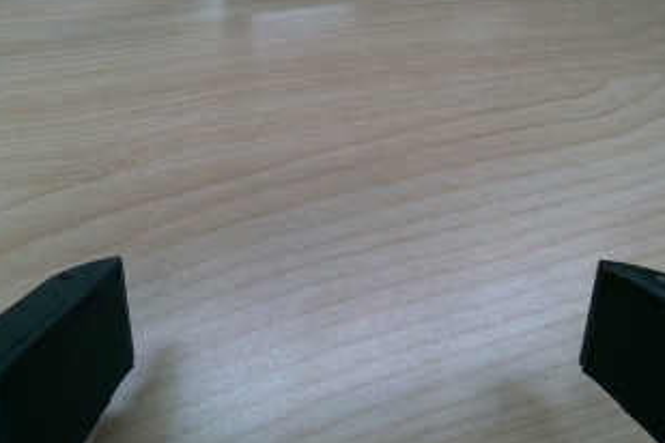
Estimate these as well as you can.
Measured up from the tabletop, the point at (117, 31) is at 0.0 centimetres.
